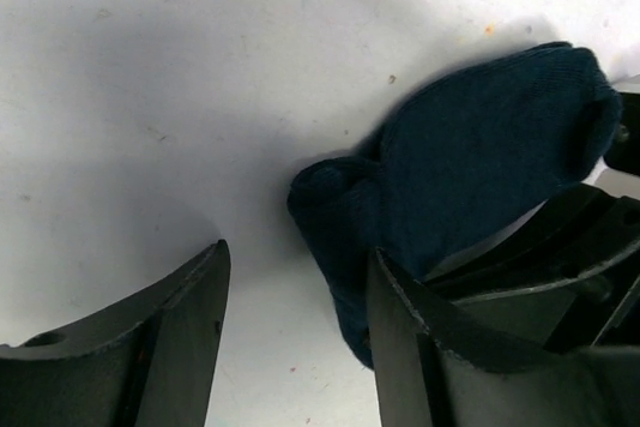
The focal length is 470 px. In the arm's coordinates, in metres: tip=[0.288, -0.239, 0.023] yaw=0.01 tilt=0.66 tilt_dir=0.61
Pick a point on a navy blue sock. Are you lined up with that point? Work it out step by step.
Navy blue sock: at (512, 130)
Where the gripper would land if it went straight down: (273, 232)
Gap right in the image ≈ 0.095 m
Gap up in the image ≈ 0.024 m
Image right, in the arm's axes = (cos(yaw), sin(yaw)) = (cos(0.01), sin(0.01)) = (1.000, 0.010)
Image up, in the arm's axes = (-sin(yaw), cos(yaw)) = (-0.010, 1.000)
Move = gap right × image right + gap up × image up = 0.095 × (1.000, 0.010) + 0.024 × (-0.010, 1.000) = (0.095, 0.025) m
New position = tip + move = (0.288, -0.239) + (0.095, 0.025) = (0.383, -0.214) m
Distance to move = √(0.095² + 0.025²) = 0.098 m
Lined up (within 0.02 m)? 0.098 ≥ 0.02, so no
